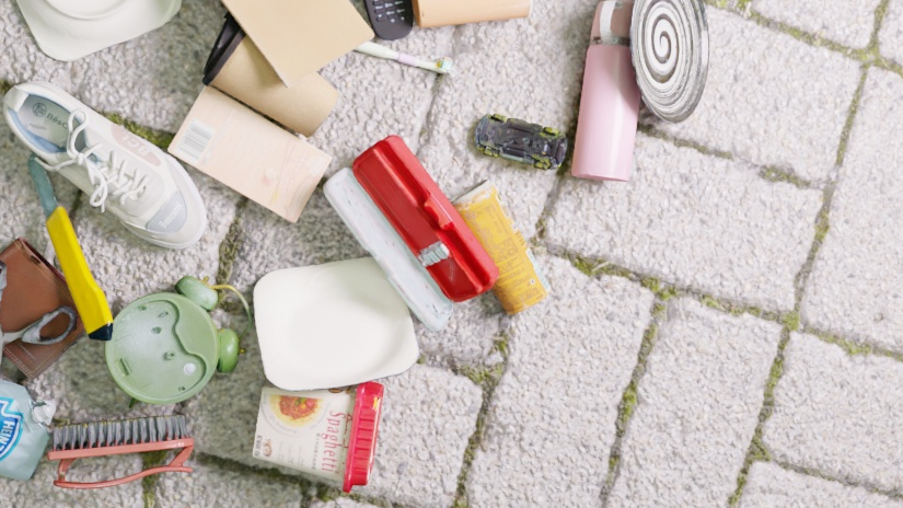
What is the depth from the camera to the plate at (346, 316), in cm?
107.0
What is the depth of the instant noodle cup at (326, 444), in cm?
107.2
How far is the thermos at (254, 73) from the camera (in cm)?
105.8
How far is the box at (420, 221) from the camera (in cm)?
107.6
